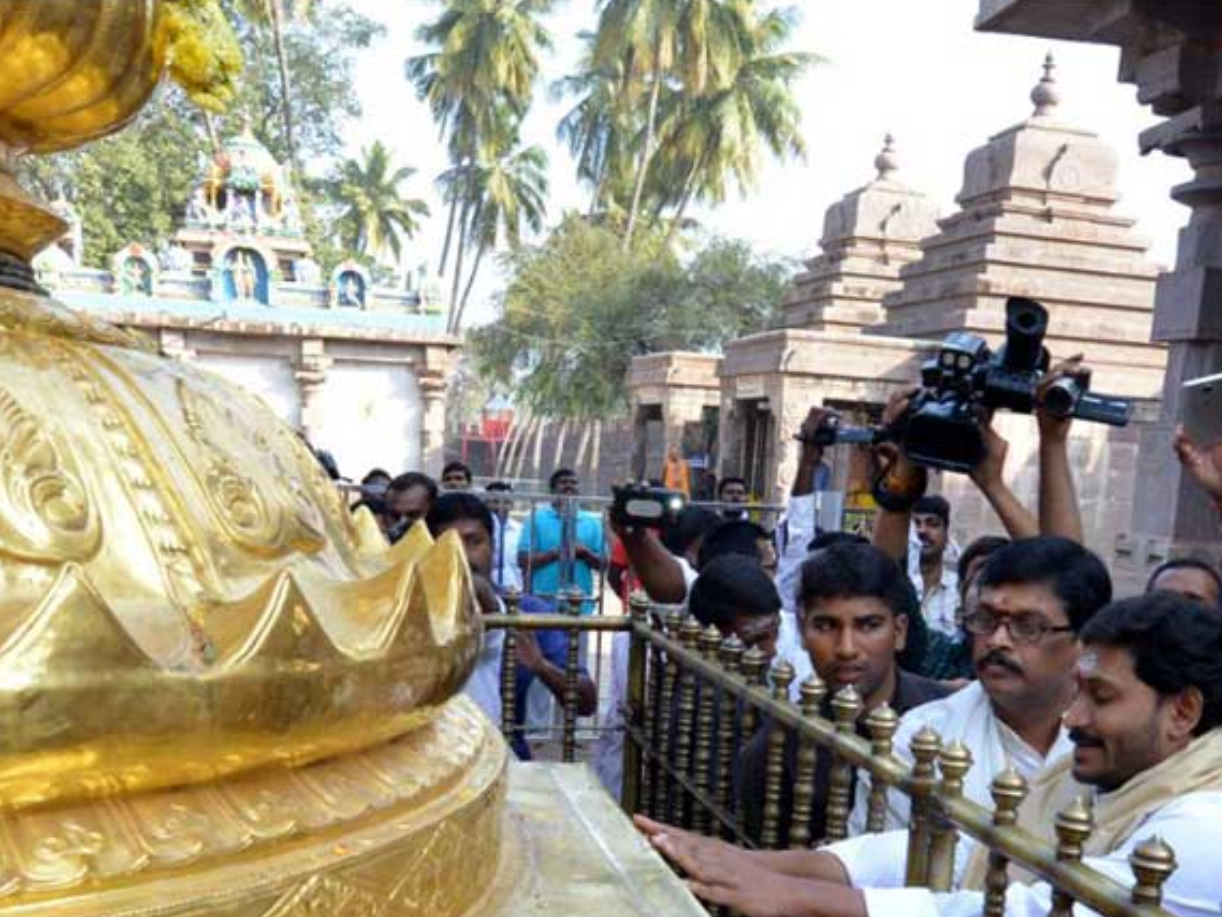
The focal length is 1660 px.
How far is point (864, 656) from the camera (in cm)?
274.8
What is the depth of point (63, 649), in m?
1.54
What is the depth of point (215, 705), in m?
1.62
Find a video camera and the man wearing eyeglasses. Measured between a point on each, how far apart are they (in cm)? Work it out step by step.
Video camera: pixel (991, 391), depth: about 336.2 cm
Man wearing eyeglasses: pixel (1012, 668), depth: about 257.4 cm
Difference in the image plane: about 59.8 cm
Depth difference = 336.2 - 257.4 = 78.8 cm
Straight-line distance = sqrt(difference in the image plane^2 + depth difference^2) = sqrt(59.8^2 + 78.8^2) = 98.9 cm
